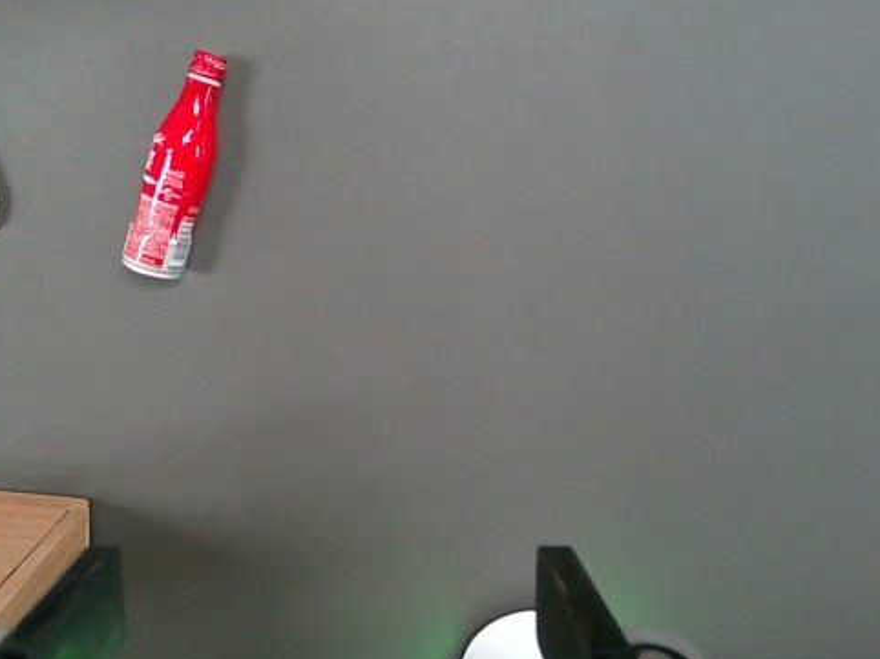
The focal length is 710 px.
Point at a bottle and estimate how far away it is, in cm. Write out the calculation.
Position in the image: (181, 157)
Endpoints: (151, 274), (209, 51)
Span in the image = √((209 - 151)² + (274 - 51)²) = 230 px
Real span ≈ 18.8 cm
Distance = focal length · real span / span in the image = 710 · 18.8 / 230 = 58.0 cm
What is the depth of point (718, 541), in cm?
68.3
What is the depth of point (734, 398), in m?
0.65
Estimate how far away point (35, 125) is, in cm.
60.3
